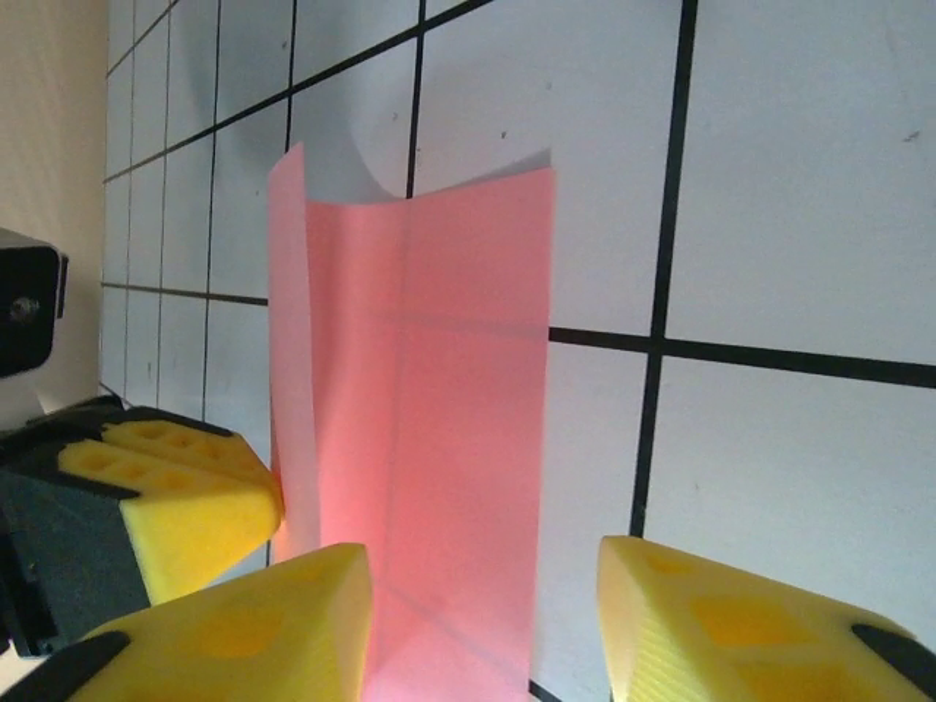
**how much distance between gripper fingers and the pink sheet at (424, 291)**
12.0 cm

